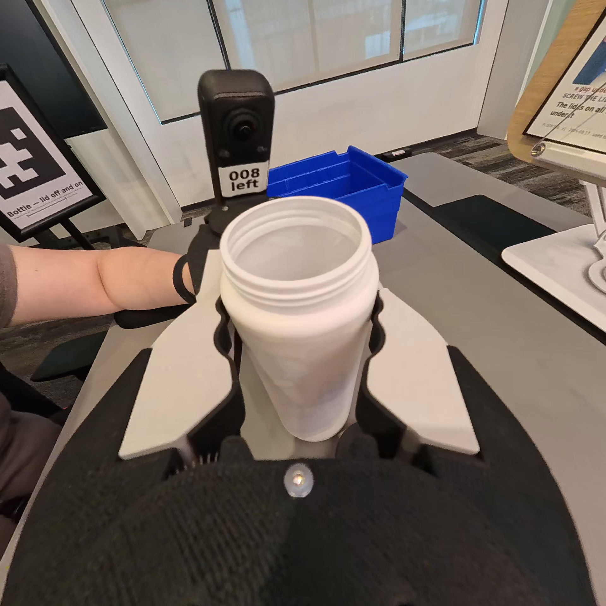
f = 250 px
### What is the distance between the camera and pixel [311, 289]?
That's 3.5 inches.

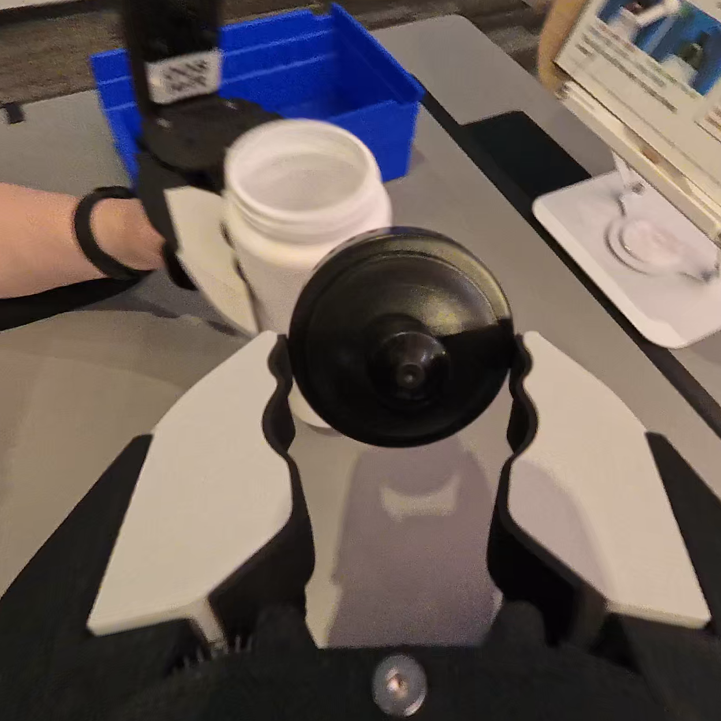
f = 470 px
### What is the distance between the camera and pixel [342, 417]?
That's 5.4 inches.

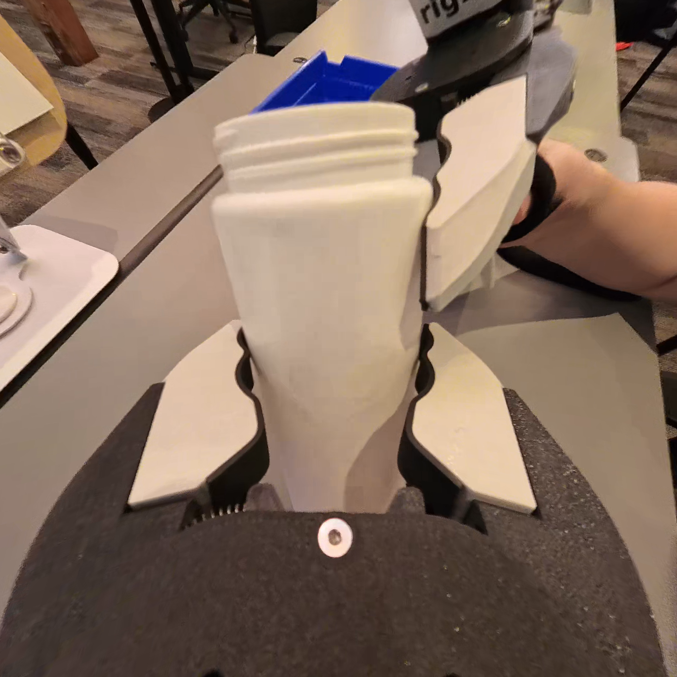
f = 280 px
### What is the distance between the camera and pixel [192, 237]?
That's 14.2 inches.

